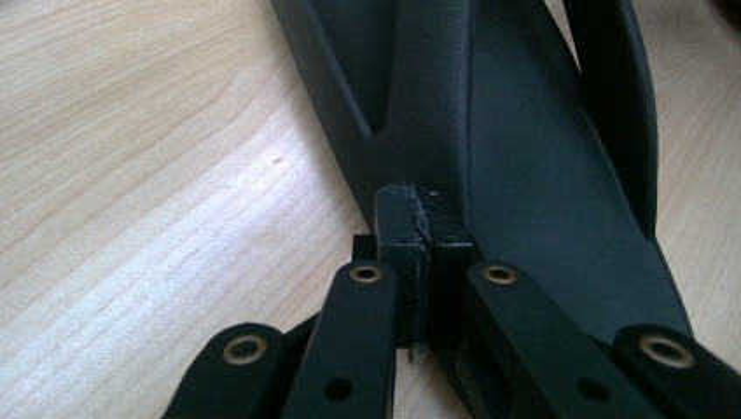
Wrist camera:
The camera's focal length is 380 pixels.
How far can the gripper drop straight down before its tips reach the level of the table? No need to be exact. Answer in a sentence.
To bring its tips level with the table, the hand must descend 27 millimeters.

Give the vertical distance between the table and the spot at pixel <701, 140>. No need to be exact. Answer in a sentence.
Measured up from the table, the spot at pixel <701, 140> is at 0 millimeters.

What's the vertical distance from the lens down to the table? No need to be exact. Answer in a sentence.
The camera is 128 millimeters above the table.

